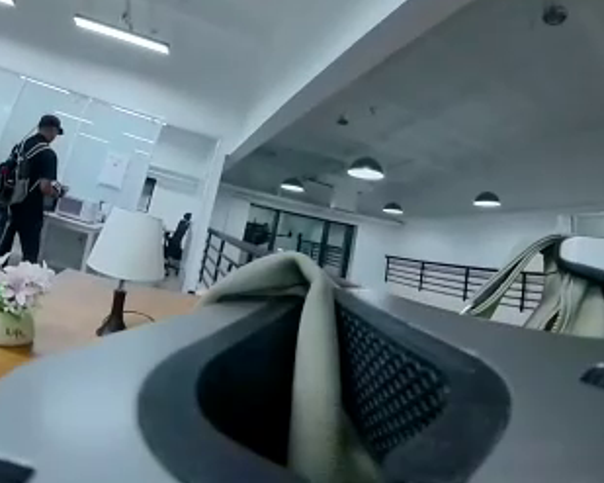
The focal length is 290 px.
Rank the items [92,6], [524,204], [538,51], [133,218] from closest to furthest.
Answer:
[133,218] < [538,51] < [92,6] < [524,204]

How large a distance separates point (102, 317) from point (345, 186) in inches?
252.75

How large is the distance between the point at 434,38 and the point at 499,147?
3200 mm

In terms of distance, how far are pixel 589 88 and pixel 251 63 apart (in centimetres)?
496.2

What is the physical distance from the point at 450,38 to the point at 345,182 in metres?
4.577

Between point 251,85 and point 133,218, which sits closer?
point 133,218

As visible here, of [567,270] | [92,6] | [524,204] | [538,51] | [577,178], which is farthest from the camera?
[524,204]

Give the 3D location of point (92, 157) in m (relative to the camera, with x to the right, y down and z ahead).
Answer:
(-2.883, -0.962, 3.504)

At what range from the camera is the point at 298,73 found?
7.065 feet

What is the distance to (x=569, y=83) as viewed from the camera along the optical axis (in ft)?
8.233

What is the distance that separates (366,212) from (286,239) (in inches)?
85.11

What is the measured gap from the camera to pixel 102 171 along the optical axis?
141.21 inches

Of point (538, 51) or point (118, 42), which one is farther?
point (118, 42)

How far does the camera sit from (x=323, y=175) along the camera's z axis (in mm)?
6857

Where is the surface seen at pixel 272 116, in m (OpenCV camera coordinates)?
(-0.280, -1.109, 2.482)

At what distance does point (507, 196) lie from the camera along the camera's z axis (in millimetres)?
5617

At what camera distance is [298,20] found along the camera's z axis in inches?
113.34

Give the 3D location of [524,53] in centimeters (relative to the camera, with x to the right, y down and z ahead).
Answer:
(253.4, -191.9, 230.2)

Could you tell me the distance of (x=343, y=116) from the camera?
482.2cm

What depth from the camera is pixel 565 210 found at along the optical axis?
5.171 meters

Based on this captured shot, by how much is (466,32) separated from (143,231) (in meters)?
3.363

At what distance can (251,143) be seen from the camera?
3465 millimetres

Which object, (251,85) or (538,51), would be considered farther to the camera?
(251,85)
